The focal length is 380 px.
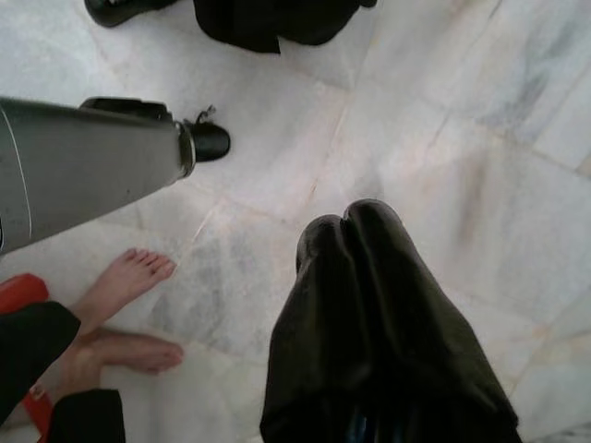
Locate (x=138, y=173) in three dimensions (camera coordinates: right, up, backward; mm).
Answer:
(-113, 31, -269)

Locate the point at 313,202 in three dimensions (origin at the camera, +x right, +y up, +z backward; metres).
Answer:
(0.034, 0.027, -0.726)

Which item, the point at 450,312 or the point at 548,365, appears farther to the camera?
the point at 548,365

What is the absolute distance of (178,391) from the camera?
0.828 m

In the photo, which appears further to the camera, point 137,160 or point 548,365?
point 548,365

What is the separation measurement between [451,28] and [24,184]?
730mm

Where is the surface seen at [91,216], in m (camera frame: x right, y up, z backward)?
(-0.120, 0.000, -0.220)

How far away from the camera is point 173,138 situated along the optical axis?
33.4cm

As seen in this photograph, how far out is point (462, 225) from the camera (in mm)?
775

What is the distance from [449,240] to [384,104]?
1.027ft

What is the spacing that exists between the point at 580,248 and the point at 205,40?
880 millimetres

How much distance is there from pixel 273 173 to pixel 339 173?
4.94 inches

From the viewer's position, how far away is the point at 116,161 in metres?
0.235

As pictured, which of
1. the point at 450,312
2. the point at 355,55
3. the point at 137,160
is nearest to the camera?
the point at 450,312

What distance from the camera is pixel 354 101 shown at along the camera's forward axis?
0.688m

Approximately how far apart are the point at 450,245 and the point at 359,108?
344mm

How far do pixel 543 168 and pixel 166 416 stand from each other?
3.209 feet

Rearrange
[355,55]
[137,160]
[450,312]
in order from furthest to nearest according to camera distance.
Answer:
[355,55] → [137,160] → [450,312]

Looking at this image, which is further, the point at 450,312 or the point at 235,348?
the point at 235,348

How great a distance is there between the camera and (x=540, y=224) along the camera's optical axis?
79.2 cm

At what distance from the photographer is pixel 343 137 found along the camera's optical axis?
27.61 inches

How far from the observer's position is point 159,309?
29.83 inches

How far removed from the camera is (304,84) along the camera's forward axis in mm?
670
